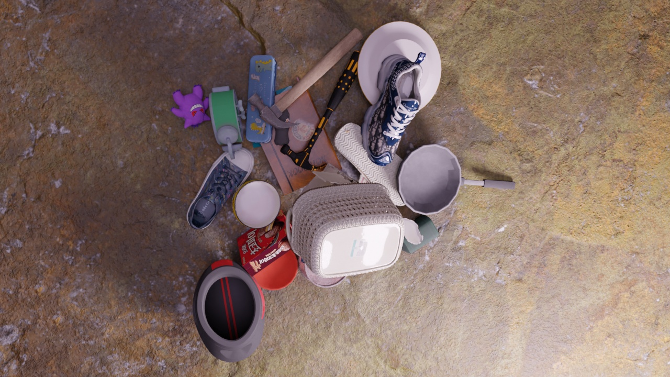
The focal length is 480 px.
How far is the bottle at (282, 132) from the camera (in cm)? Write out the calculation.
Edges: (282, 112), (282, 145)
Actual span across the line of sight ≈ 8.1 cm
Span in the image = 145 − 112 = 33 px
Depth = focal length × actual span ÷ span in the image = 480 × 8.1 ÷ 33 = 117.8 cm
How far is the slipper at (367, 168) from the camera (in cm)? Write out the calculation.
Edges: (334, 145), (405, 203)
Actual span across the line of sight ≈ 23.0 cm
Span in the image = √((405 − 334)² + (203 − 145)²) = 92 px
Depth = focal length × actual span ÷ span in the image = 480 × 23.0 ÷ 92 = 120.0 cm
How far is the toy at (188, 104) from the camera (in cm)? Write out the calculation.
Edges: (177, 90), (187, 127)
Actual span across the line of sight ≈ 9.2 cm
Span in the image = √((187 − 177)² + (127 − 90)²) = 38 px
Depth = focal length × actual span ÷ span in the image = 480 × 9.2 ÷ 38 = 116.2 cm
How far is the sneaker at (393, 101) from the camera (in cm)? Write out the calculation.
Edges: (420, 51), (382, 165)
Actual span across the line of sight ≈ 27.8 cm
Span in the image = √((420 − 382)² + (165 − 51)²) = 120 px
Depth = focal length × actual span ÷ span in the image = 480 × 27.8 ÷ 120 = 111.2 cm
